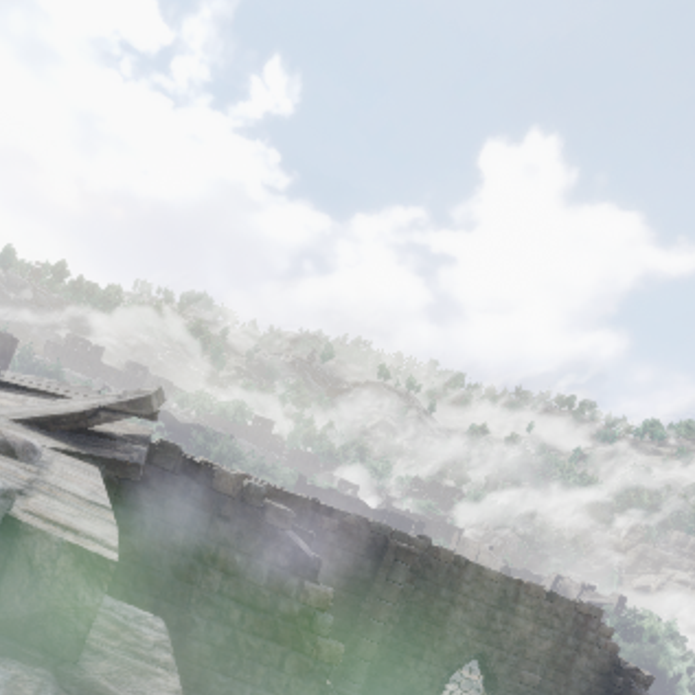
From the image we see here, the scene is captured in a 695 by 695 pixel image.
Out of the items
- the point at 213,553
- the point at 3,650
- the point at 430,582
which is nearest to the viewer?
the point at 3,650

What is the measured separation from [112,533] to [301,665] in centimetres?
1062

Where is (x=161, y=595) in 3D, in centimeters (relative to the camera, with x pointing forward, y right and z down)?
(1111, -317, 424)

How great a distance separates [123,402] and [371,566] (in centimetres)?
1741

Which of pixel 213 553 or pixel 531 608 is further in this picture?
pixel 531 608

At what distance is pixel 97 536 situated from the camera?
2.09 meters

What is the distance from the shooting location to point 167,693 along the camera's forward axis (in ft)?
6.15

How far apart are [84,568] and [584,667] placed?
26.3 metres

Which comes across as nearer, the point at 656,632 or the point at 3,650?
the point at 3,650

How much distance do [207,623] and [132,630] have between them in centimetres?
983

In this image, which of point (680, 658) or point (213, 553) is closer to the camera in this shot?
point (213, 553)

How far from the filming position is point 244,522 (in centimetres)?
1166

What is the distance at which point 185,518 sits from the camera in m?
11.4

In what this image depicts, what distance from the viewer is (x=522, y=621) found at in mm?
23627

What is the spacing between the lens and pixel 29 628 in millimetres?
1734

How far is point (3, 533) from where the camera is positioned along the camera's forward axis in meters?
1.74

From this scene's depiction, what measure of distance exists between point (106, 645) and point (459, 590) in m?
22.7

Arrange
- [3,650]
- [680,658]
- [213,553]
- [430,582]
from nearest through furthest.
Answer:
1. [3,650]
2. [213,553]
3. [430,582]
4. [680,658]

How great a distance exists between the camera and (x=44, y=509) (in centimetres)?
211

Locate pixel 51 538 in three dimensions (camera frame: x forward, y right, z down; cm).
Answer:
(178, -82, 53)

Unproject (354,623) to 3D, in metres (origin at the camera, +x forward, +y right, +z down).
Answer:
(21.66, 0.19, 8.96)

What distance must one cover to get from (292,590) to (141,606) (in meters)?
2.63

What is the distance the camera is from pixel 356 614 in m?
21.8
